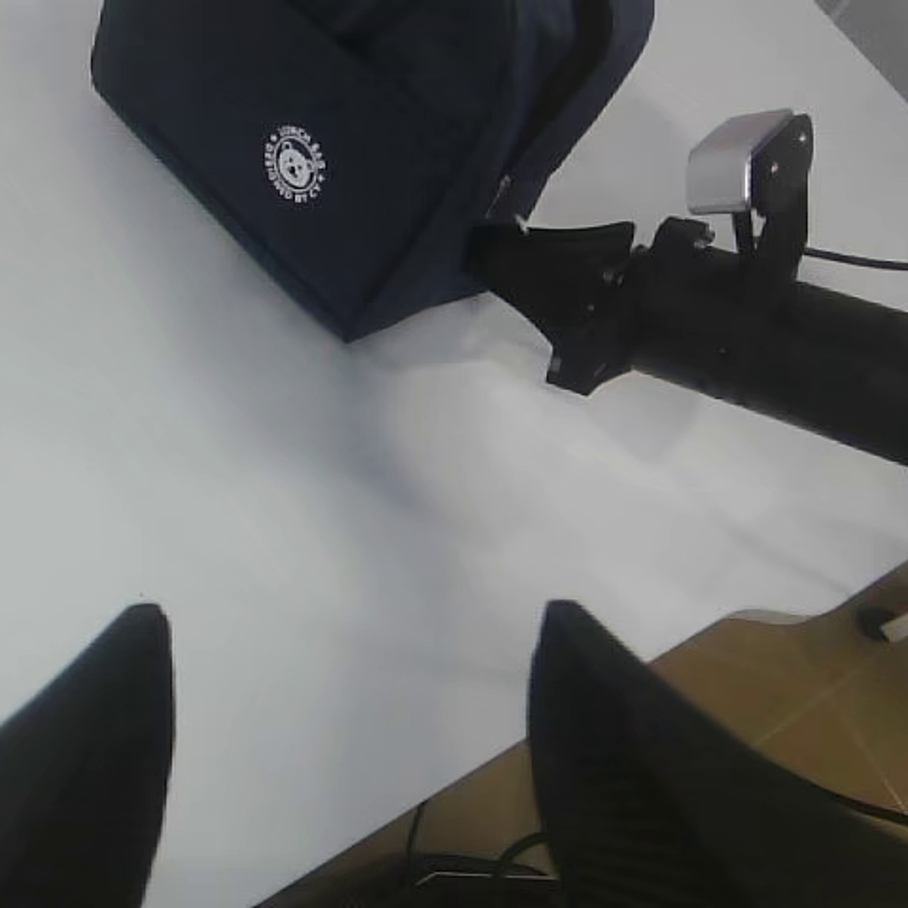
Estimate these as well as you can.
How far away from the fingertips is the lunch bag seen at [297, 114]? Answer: 0.319 m
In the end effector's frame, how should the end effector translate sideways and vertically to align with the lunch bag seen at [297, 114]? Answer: left by 0.021 m, then up by 0.053 m
